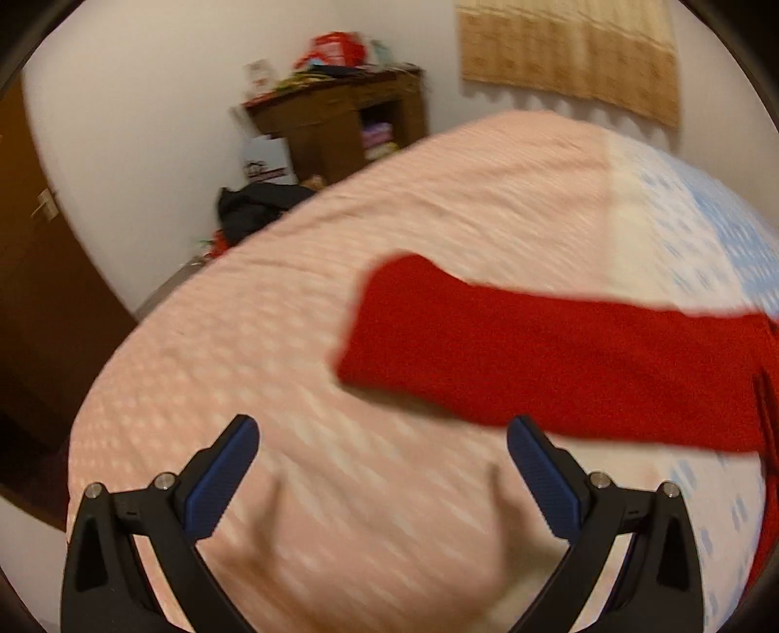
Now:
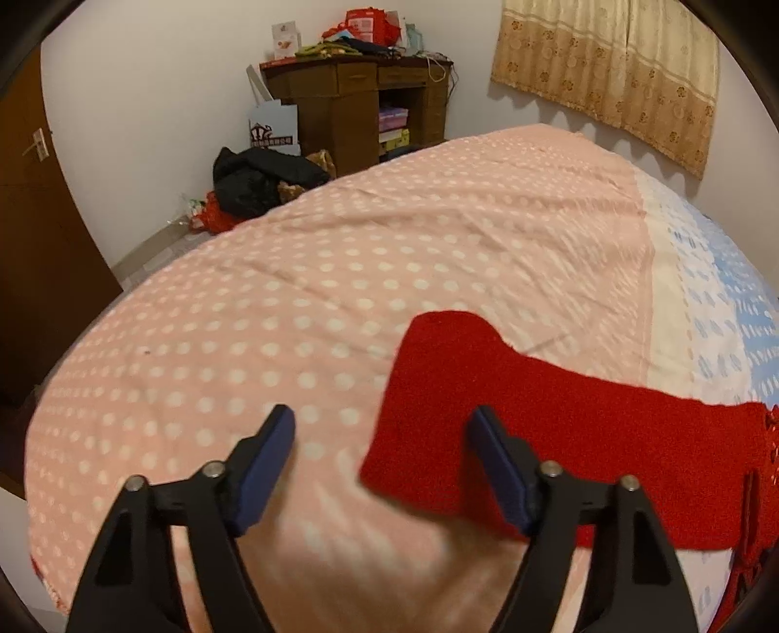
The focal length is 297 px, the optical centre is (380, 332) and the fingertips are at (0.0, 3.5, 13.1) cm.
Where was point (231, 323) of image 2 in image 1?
[242, 300]
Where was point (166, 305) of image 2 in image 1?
[191, 302]
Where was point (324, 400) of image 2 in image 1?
[309, 332]
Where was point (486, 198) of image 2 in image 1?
[438, 179]
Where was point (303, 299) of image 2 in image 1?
[292, 275]
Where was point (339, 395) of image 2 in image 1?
[320, 326]
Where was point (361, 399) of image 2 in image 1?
[335, 327]
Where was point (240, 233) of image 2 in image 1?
[243, 245]
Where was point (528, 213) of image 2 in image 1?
[476, 183]
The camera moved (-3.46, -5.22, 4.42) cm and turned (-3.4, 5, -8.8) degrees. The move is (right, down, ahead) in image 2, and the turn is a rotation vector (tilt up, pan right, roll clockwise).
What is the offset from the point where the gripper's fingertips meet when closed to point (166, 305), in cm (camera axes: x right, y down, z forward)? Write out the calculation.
In image 1: (191, 302)
Lens distortion: too large to triangulate
Depth by eye ≈ 18.2 cm
Right of the camera ≈ -16.2 cm
Down from the camera ≈ -2.1 cm
Offset = (right, down, depth) - fingertips = (-16.2, -2.1, 18.2) - (0.0, 3.5, 13.1) = (-16.2, -5.6, 5.1) cm
Would the fingertips close on that exact spot? no
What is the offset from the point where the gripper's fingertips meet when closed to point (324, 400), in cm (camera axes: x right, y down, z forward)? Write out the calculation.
In image 1: (309, 332)
Lens distortion: small
Corrected for the turn = (309, 332) rotated by (3.4, -5, 8.8) degrees = (283, 301)
Shift in y = 301 - 400 = -99 px
Pixels from centre = 301 - 332 = -31 px
Depth = (focal length * move down - pixels from centre * move ahead) / shift = (297 * (-5.22) - (-31) * 4.42) / (-99) = (-1550.34 - (-137.02)) / (-99) = -1413.32 / (-99) = 14.3 cm
Right of the camera ≈ -2.8 cm
Down from the camera ≈ 3.4 cm
Offset = (right, down, depth) - fingertips = (-2.8, 3.4, 14.3) - (0.0, 3.5, 13.1) = (-2.8, -0.1, 1.2) cm
Would the fingertips close on that exact spot? maybe
